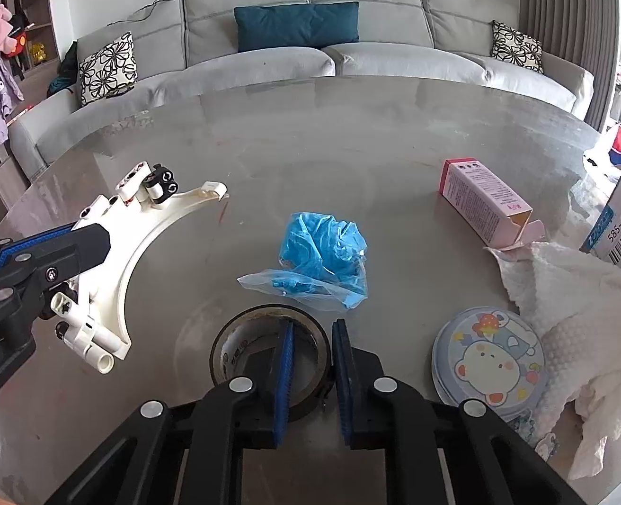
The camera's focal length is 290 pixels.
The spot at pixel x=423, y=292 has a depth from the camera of 14.2cm.
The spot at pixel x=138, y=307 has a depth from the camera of 14.9cm.
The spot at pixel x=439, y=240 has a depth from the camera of 16.8cm.
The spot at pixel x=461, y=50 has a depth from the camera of 130.4cm.
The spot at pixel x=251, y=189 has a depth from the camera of 22.2cm.
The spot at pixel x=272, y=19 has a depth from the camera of 111.6cm.
